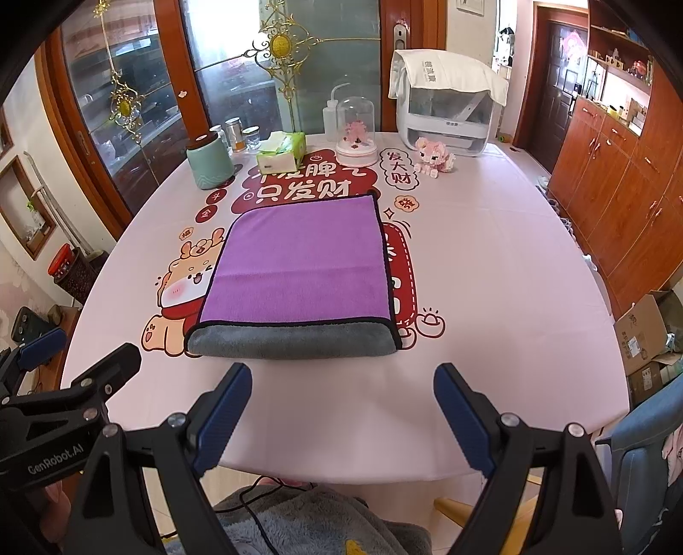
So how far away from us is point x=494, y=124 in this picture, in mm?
Roughly 2335 mm.

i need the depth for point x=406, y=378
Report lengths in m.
Depth: 0.303 m.

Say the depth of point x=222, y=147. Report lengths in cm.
I'd estimate 54.1 cm.

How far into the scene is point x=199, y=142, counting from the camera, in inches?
That's 19.5 in.

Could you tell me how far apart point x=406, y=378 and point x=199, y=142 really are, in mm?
The distance is about 668 mm.

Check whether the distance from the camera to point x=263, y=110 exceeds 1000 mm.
No.

